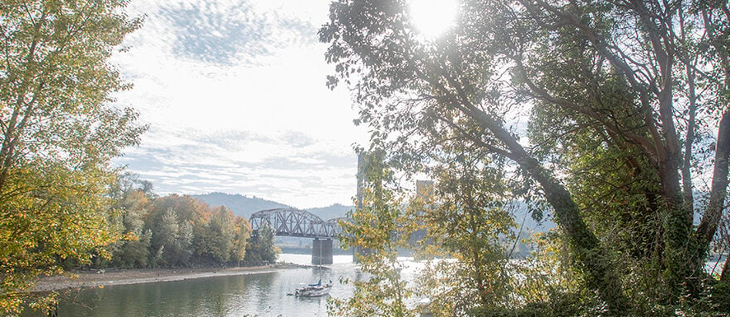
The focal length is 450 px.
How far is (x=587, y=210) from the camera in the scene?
30.9 feet

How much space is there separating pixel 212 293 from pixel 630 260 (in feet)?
132

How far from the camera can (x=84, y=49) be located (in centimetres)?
1073

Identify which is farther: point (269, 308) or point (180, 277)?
point (180, 277)

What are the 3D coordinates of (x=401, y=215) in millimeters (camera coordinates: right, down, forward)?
(916, 1351, 10604)

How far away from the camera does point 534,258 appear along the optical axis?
31.7 feet

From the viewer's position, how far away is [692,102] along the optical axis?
946 cm

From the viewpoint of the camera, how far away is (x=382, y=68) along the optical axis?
9.74 metres

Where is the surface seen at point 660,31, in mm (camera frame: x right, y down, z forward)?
(5948, -2548, 8652)

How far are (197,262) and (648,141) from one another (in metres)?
65.7

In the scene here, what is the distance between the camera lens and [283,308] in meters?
32.4

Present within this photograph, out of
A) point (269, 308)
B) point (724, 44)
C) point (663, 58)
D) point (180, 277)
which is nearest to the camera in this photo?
point (724, 44)

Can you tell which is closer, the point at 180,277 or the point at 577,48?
the point at 577,48

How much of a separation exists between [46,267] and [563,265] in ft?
36.8

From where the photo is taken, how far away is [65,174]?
979cm

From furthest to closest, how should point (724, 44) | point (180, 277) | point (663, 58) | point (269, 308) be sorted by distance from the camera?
point (180, 277) > point (269, 308) > point (663, 58) > point (724, 44)

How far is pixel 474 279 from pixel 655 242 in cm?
438

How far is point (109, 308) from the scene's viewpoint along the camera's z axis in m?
30.7

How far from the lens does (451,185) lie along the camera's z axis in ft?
32.3

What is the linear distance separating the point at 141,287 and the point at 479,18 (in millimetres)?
44256

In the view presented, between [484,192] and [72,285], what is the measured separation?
41.7 metres

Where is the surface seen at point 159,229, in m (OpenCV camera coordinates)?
(-25.13, 8.99, 59.35)
